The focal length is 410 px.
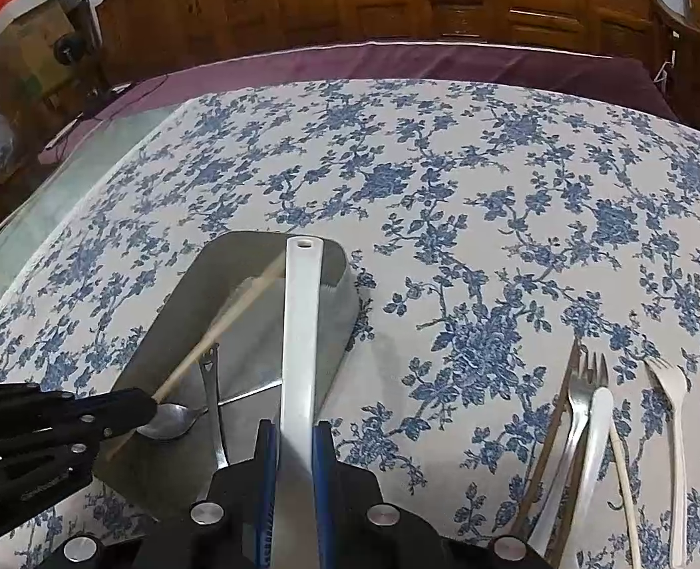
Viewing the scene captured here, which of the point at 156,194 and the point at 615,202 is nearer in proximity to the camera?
the point at 615,202

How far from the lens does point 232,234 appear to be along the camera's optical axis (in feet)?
1.026

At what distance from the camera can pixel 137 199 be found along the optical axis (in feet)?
1.657

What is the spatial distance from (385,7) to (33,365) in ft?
4.051

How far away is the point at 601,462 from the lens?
0.182 metres

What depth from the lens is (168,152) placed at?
22.97 inches

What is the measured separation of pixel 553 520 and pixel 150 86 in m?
1.737

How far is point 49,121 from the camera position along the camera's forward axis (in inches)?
51.43

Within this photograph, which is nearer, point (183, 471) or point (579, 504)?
point (579, 504)

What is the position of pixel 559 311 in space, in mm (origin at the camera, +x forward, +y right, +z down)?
(275, 156, 16)

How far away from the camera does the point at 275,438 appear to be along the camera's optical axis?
0.111 m

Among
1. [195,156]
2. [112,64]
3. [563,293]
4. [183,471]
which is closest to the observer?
[183,471]

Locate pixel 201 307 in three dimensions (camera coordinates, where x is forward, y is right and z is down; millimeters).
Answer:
(312, -118, 17)

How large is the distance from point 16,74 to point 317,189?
1.832 meters

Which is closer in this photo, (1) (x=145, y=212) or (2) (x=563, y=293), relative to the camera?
(2) (x=563, y=293)

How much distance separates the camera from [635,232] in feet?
1.014

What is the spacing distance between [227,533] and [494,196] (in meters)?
0.363

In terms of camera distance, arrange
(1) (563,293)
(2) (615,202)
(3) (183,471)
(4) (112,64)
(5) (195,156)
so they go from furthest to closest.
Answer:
(4) (112,64) → (5) (195,156) → (2) (615,202) → (1) (563,293) → (3) (183,471)

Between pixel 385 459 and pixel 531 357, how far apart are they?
12.0 cm

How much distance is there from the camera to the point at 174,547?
60 millimetres

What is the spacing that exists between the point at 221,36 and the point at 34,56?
88.7cm

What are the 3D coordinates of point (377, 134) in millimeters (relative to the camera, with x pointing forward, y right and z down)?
(473, 37, -182)

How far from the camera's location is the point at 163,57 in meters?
1.393
